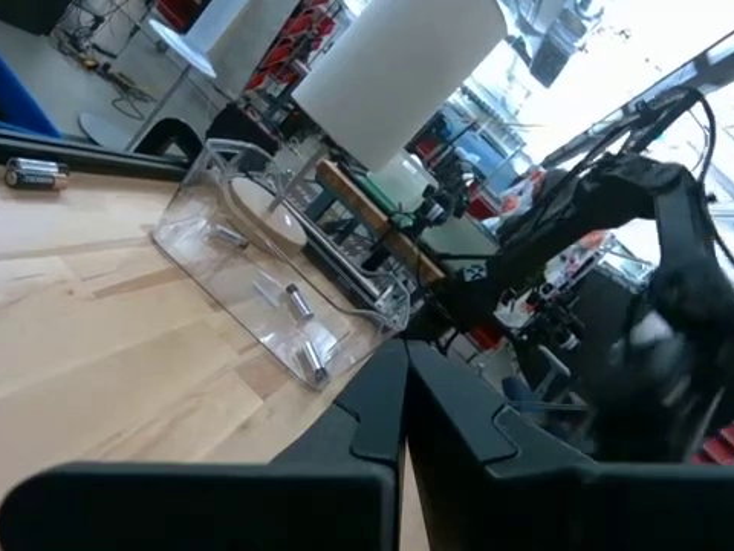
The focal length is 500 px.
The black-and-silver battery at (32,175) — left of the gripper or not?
Yes.
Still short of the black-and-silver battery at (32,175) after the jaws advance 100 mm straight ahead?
Yes.
